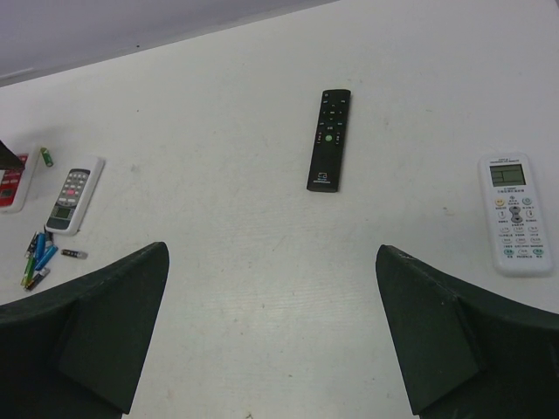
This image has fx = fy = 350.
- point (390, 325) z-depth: 13.0 cm
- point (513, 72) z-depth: 42.4 cm
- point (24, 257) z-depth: 53.3 cm
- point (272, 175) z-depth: 46.5 cm
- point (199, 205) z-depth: 48.1 cm
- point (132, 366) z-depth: 11.2 cm
